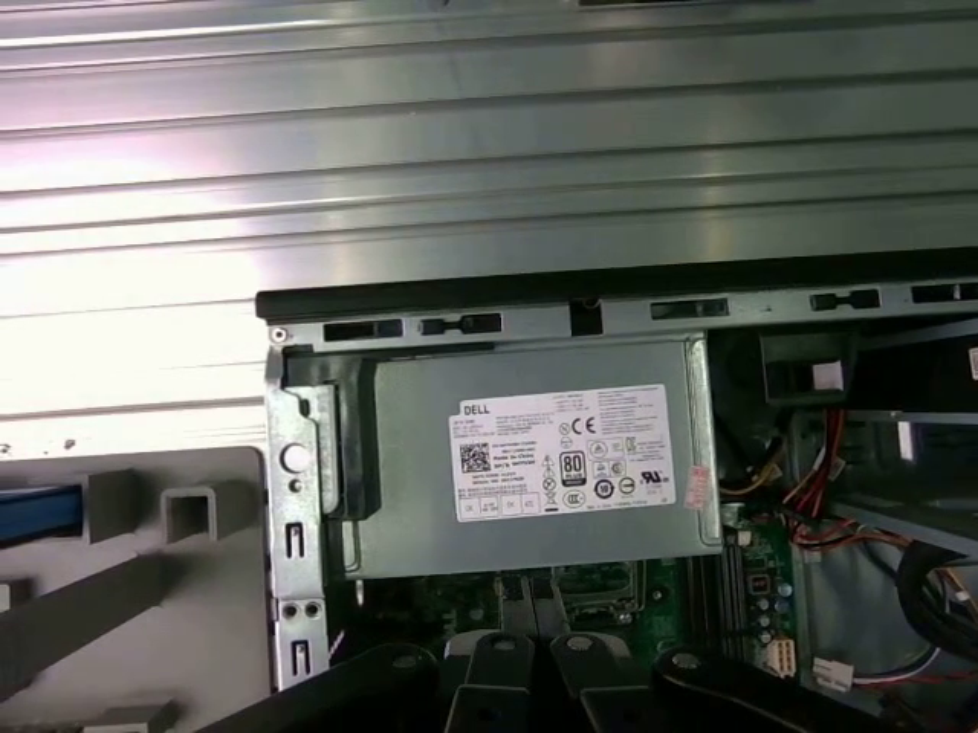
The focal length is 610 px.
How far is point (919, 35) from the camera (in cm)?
38.9
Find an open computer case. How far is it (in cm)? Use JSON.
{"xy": [292, 506], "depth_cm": 19.8}
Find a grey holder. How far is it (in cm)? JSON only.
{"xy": [199, 642], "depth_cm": 35.9}
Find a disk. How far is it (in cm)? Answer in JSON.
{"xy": [32, 515], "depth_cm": 29.4}
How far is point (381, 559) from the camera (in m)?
0.211
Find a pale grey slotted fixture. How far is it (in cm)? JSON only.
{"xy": [199, 610], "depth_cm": 36.0}
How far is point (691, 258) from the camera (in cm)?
38.0
